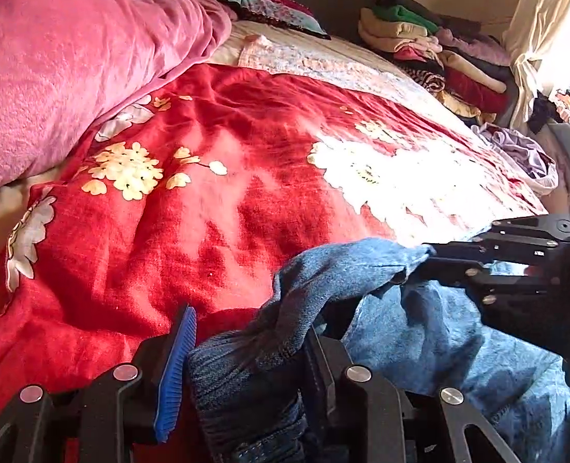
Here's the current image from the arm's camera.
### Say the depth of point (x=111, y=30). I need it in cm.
It's 22.5 cm away.

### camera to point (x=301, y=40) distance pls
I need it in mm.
That's 1109 mm.

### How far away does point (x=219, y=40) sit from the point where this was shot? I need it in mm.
Its depth is about 663 mm.

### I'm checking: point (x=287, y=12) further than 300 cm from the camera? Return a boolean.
False

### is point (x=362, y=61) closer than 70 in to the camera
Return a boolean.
True

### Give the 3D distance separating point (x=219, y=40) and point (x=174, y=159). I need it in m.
I'd say 0.577 m.

